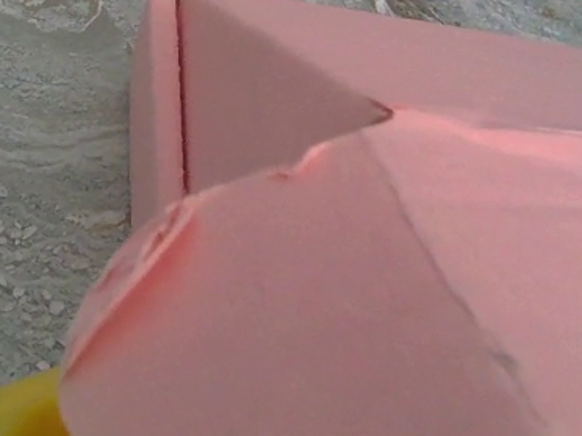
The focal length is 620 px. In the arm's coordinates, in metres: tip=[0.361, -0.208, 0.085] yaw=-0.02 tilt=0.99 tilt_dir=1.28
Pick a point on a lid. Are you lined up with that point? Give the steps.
Lid: pixel (452, 289)
Where the gripper would land, going straight down: (265, 362)
Offset right in the image ≈ -0.005 m (as if seen from straight overhead; perspective puts the point's pixel right of the landing spot)
Offset up in the image ≈ -0.001 m
Image right, in the arm's axes = (cos(yaw), sin(yaw)) = (cos(-0.02), sin(-0.02)) = (1.000, -0.020)
Image up, in the arm's axes = (-sin(yaw), cos(yaw)) = (0.020, 1.000)
Move = offset right × image right + offset up × image up = -0.005 × (1.000, -0.020) + (-0.001) × (0.020, 1.000) = (-0.005, -0.001) m
New position = tip + move = (0.361, -0.208) + (-0.005, -0.001) = (0.356, -0.209) m
Length of the move = √((-0.005)² + (-0.001)²) = 0.005 m
Lined up (within 0.02 m)? 0.005 < 0.02, so yes
